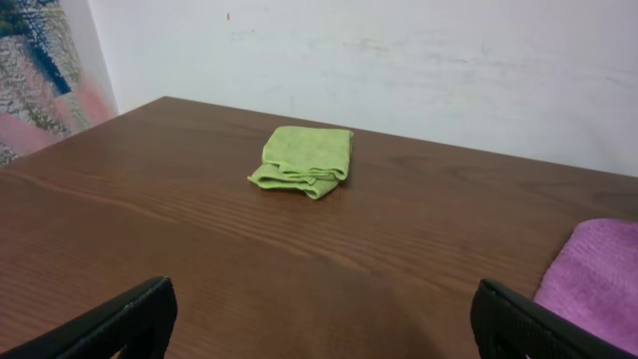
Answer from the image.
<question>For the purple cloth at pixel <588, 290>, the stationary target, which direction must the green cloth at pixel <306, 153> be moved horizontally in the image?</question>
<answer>Right</answer>
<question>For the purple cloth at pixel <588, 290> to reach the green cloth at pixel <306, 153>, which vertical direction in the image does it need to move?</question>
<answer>Up</answer>
